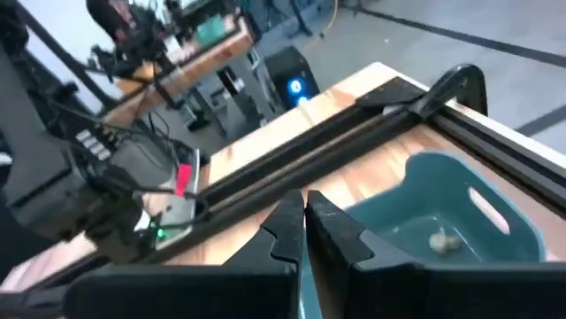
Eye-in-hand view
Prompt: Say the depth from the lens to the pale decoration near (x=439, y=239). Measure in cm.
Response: Approx. 20.0 centimeters

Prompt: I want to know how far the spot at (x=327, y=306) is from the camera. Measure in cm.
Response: Approx. 7.8 centimeters

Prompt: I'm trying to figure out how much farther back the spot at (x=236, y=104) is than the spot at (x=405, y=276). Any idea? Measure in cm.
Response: Approx. 268.2 centimeters

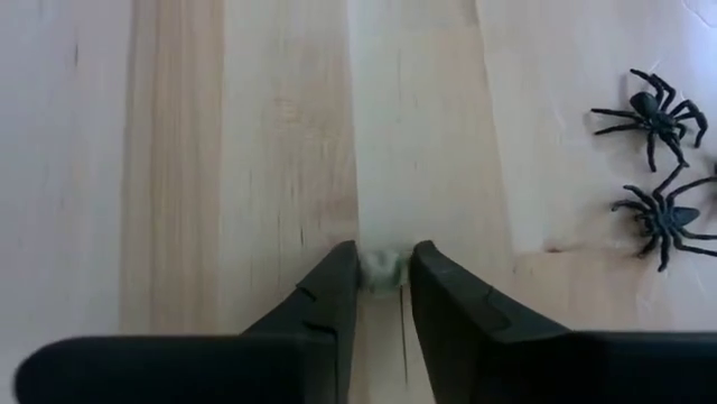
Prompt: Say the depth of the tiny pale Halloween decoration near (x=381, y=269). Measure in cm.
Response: Approx. 9.9 centimeters

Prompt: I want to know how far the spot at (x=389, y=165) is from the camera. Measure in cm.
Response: Approx. 10.6 centimeters

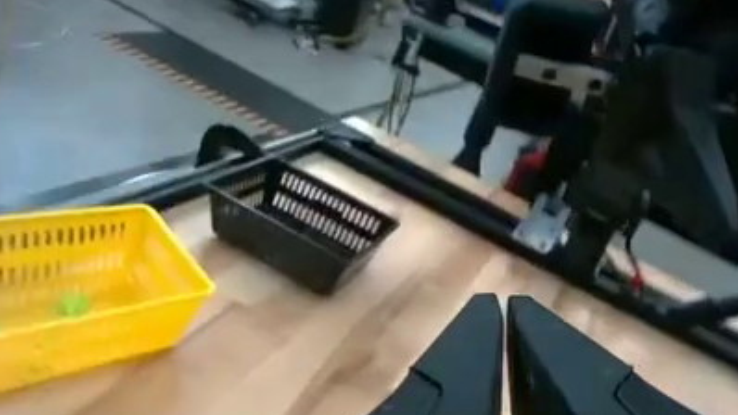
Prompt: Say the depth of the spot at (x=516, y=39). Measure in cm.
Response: Approx. 22.9 centimeters

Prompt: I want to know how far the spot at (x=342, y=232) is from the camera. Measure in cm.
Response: Approx. 62.3 centimeters

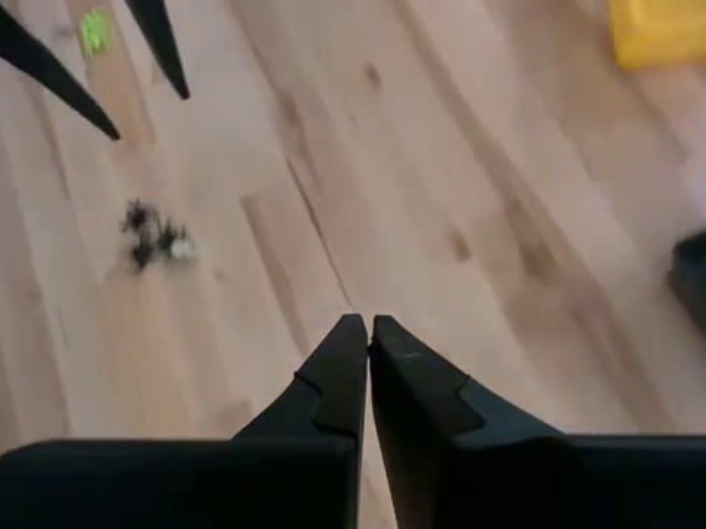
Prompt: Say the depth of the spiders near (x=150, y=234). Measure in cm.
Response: Approx. 35.7 centimeters

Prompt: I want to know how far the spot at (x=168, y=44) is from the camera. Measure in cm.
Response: Approx. 21.9 centimeters

